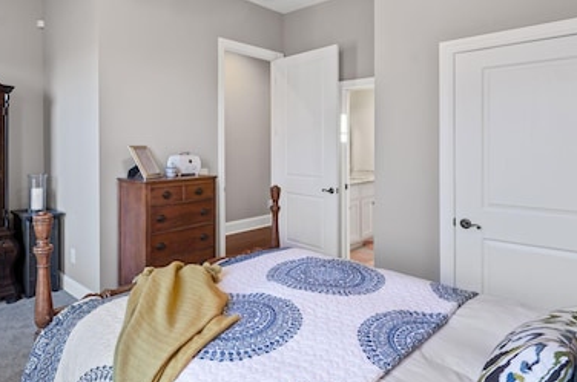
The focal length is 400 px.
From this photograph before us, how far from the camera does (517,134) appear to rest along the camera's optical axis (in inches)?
101

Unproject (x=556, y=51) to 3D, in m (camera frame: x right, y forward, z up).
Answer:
(1.44, 2.41, 0.79)

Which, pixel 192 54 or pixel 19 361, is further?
pixel 192 54

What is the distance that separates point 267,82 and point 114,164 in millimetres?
3203

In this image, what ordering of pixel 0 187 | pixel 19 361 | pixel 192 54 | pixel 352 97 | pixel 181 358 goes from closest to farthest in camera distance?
pixel 181 358 → pixel 19 361 → pixel 0 187 → pixel 192 54 → pixel 352 97

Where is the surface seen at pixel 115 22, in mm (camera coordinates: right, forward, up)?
(-1409, 2957, 1372)

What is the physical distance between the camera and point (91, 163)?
306 centimetres

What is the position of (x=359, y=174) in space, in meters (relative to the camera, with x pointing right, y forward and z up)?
(0.92, 5.77, 0.26)

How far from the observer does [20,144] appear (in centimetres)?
358

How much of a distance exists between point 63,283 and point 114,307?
2.52 metres

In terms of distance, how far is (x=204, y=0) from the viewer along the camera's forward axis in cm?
368

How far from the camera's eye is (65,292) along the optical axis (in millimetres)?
3487

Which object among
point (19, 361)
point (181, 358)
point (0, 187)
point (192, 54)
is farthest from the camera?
point (192, 54)

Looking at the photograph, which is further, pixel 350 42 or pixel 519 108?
pixel 350 42

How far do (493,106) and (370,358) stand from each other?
1.93 meters

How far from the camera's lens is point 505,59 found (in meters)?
2.54

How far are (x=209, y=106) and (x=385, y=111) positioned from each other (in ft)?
5.59

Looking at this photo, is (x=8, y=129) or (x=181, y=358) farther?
(x=8, y=129)

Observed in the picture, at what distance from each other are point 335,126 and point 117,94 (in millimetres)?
2104

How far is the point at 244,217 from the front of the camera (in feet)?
18.2

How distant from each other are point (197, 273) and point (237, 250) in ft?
10.7

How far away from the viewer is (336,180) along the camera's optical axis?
4.11 m

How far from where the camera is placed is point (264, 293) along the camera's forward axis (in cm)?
171
